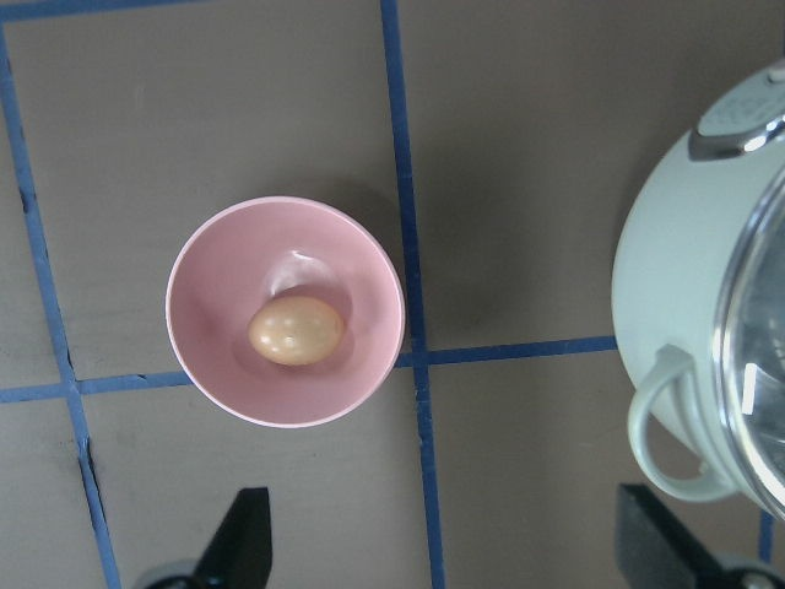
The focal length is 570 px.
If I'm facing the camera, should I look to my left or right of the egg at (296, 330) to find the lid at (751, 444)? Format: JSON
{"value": "left"}
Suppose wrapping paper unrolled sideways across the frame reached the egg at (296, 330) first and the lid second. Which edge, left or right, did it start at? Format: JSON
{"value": "left"}
